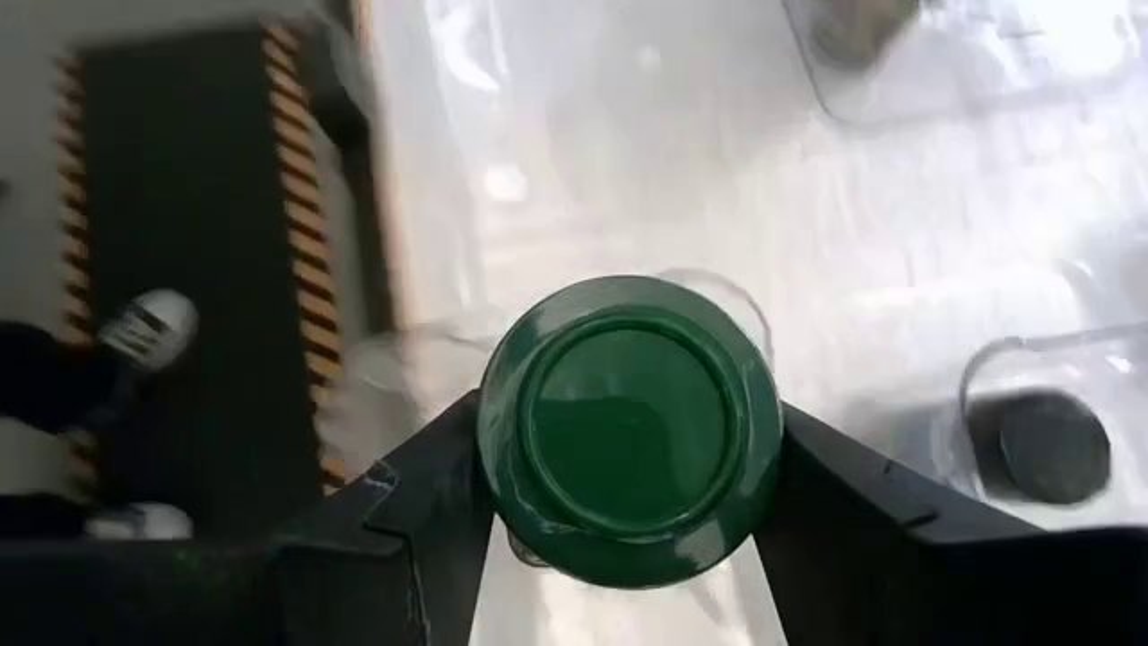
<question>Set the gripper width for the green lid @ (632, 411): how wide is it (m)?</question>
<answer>0.044 m</answer>
